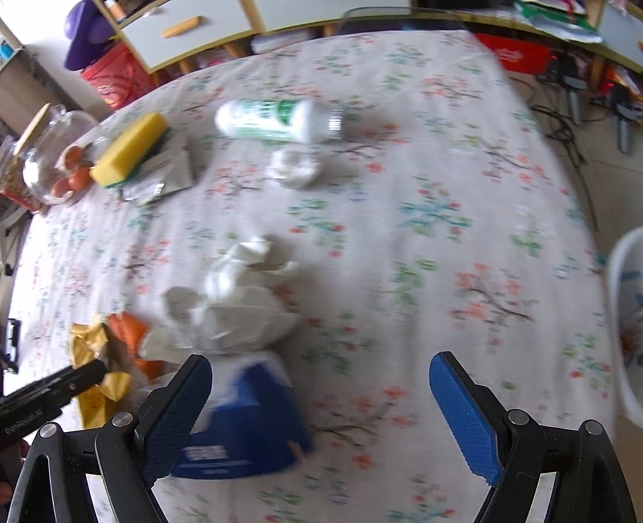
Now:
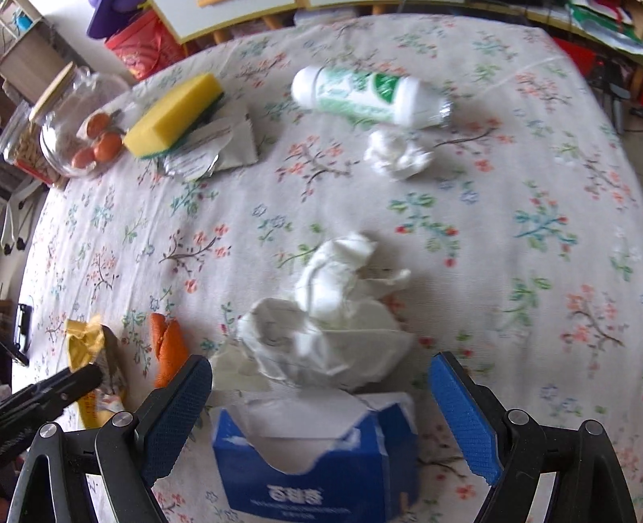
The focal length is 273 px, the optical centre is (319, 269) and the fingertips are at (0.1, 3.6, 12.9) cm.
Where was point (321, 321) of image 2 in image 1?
[217, 303]
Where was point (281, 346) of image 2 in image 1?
[182, 319]
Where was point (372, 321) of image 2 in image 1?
[254, 301]
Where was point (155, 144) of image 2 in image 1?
[114, 176]
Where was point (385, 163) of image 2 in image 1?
[282, 177]
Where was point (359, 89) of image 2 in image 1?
[264, 117]
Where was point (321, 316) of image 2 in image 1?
[219, 298]
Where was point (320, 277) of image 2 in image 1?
[222, 272]
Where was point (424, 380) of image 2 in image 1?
[312, 354]
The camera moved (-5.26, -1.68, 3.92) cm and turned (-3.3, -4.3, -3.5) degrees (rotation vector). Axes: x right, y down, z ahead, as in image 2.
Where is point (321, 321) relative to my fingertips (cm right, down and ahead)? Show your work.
Same point in image 1: (217, 303)
Lens distortion: too large to triangulate
Depth by eye ≈ 12.8 cm
Right of the camera = (x - centre x) · depth / focal length = (321 - 319) · 12.8 / 273 = 0.1 cm
Down from the camera = (y - centre y) · depth / focal length = (321 - 269) · 12.8 / 273 = 2.4 cm
From the fingertips = (right, down, depth) - fingertips = (0.1, 2.4, 12.8) - (0.1, 3.6, 12.9) = (0.0, -1.2, -0.1) cm
Between the fingers? maybe
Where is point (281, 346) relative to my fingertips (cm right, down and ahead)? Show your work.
Same point in image 1: (182, 319)
Lens distortion: too large to triangulate
Depth by eye ≈ 11.0 cm
Right of the camera = (x - centre x) · depth / focal length = (281 - 319) · 11.0 / 273 = -1.5 cm
Down from the camera = (y - centre y) · depth / focal length = (346 - 269) · 11.0 / 273 = 3.1 cm
From the fingertips = (right, down, depth) - fingertips = (-1.5, 3.1, 11.0) - (0.1, 3.6, 12.9) = (-1.6, -0.5, -1.9) cm
Between the fingers? yes
